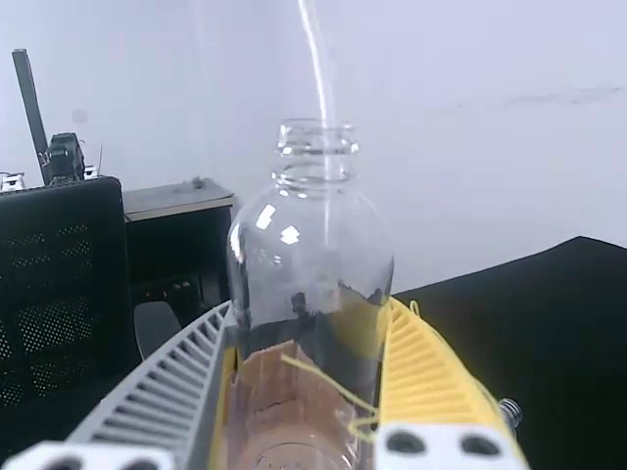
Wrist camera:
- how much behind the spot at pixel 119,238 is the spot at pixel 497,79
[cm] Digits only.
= 24.4
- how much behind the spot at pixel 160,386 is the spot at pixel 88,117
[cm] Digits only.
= 118.8
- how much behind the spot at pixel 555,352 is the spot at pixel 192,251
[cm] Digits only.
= 96.4
